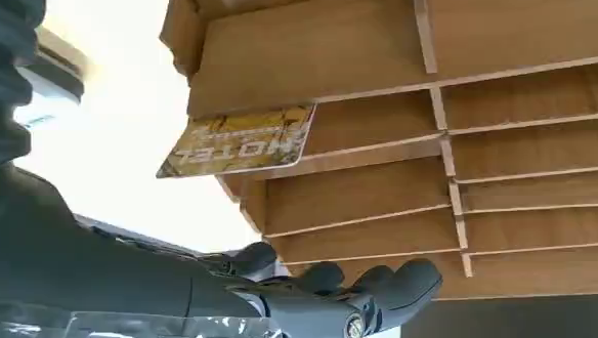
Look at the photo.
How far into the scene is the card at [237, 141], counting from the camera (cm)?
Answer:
16.2 cm.
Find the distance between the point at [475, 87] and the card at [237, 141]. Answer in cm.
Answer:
9.5 cm.
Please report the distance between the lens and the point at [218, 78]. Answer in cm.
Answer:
18.5 cm.
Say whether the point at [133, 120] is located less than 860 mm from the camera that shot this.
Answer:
Yep.
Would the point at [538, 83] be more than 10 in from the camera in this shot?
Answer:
Nope.
